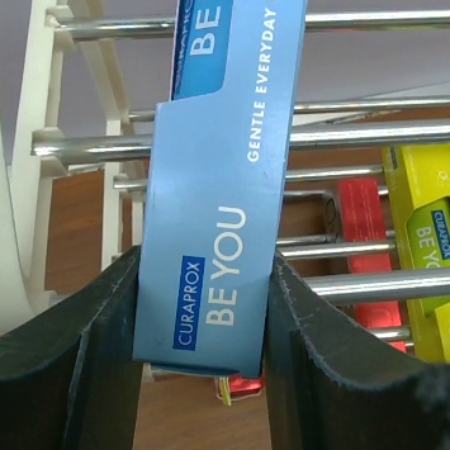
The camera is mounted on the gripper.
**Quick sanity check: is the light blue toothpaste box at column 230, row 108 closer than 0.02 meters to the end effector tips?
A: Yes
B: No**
B

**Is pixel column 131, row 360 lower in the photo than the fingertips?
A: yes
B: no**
A

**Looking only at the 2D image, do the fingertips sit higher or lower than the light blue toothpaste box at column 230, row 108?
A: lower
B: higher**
A

